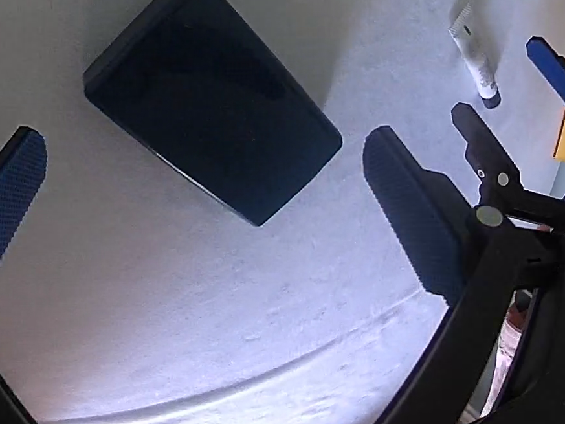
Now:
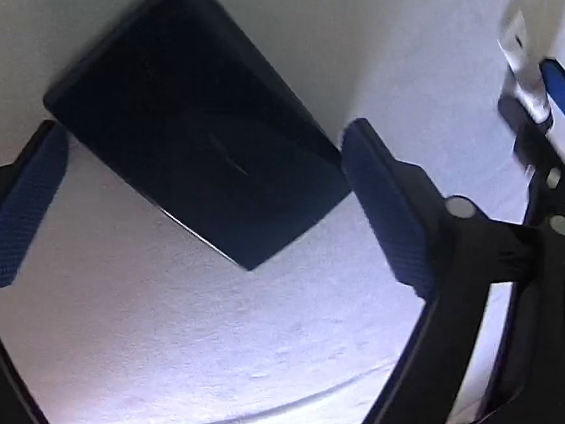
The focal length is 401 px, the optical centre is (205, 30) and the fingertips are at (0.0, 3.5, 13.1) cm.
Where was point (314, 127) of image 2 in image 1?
[302, 102]
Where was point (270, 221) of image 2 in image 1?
[266, 186]
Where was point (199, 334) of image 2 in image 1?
[200, 299]
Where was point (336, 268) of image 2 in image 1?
[318, 228]
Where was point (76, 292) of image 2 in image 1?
[94, 264]
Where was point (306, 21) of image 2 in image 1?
[294, 15]
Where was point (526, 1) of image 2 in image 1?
out of view
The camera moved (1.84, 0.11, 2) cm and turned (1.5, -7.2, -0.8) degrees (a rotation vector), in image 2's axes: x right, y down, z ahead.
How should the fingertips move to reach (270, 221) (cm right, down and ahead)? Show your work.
In image 1: (266, 186)
Lens distortion: large, but it mostly cancels out here
Corrected for the turn = (266, 186) rotated by (-1.5, 7.2, 0.8) degrees = (317, 204)
Parallax in x = 317 - 270 = 47 px
Pixels from centre = 317 - 205 = 112 px
Depth = (focal length * move right - pixels from centre * move ahead) / parallax = (401 * 1.84 - 112 * 2) / 47 = (737.84 - 224) / 47 = 513.84 / 47 = 10.9 cm
Right of the camera ~ 1.9 cm
Down from the camera ~ 5.7 cm
From the fingertips = (right, down, depth) - fingertips = (1.9, 5.7, 10.9) - (0.0, 3.5, 13.1) = (1.9, 2.2, -2.2) cm
Between the fingers? maybe
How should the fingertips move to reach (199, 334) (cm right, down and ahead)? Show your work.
In image 1: (200, 299)
Lens distortion: large, but it mostly cancels out here
Corrected for the turn = (200, 299) rotated by (-1.5, 7.2, 0.8) degrees = (247, 316)
Parallax in x = 247 - 199 = 48 px
Pixels from centre = 247 - 205 = 42 px
Depth = (focal length * move right - pixels from centre * move ahead) / parallax = (401 * 1.84 - 42 * 2) / 48 = (737.84 - 84) / 48 = 653.84 / 48 = 13.6 cm
Right of the camera ~ -0.3 cm
Down from the camera ~ 13.1 cm
From the fingertips = (right, down, depth) - fingertips = (-0.3, 13.1, 13.6) - (0.0, 3.5, 13.1) = (-0.3, 9.6, 0.5) cm
Between the fingers? no
